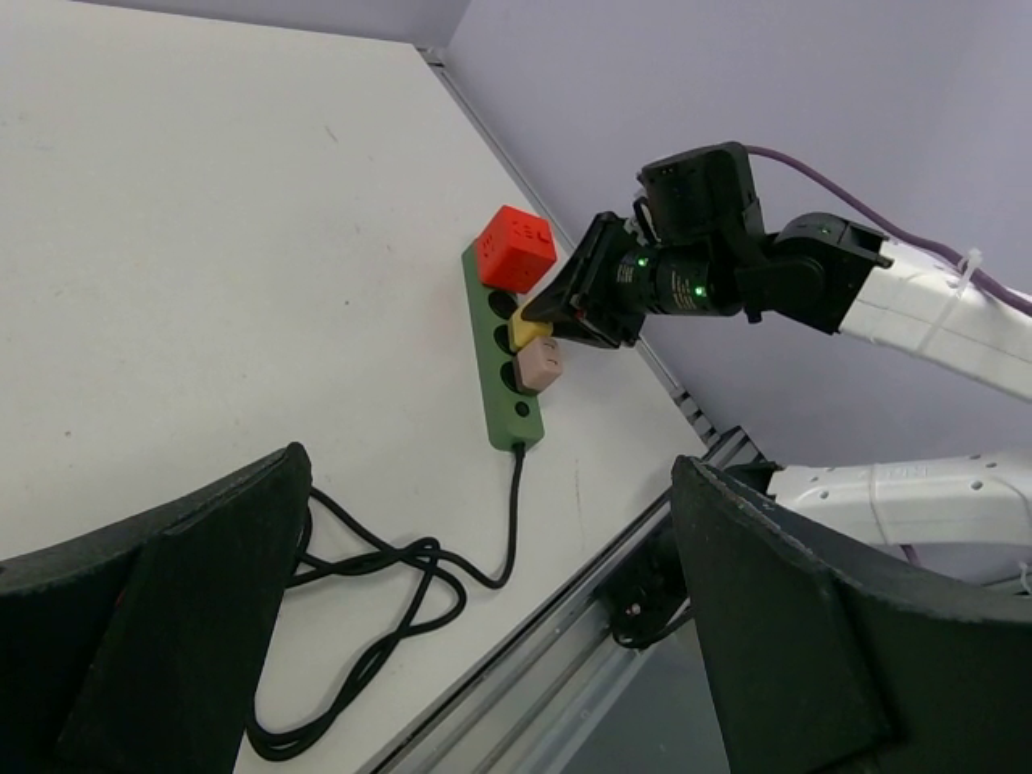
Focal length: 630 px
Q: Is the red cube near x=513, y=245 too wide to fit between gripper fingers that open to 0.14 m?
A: Nope.
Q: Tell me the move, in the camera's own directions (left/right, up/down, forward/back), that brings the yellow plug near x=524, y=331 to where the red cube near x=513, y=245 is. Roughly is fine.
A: 0.01 m left, then 0.08 m up, then 0.00 m forward.
